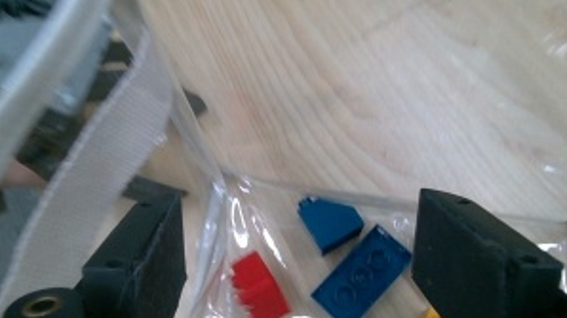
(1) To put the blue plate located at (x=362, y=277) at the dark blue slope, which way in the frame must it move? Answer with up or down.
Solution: up
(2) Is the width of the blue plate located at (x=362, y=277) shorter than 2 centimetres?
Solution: no
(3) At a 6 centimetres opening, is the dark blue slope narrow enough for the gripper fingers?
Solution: yes
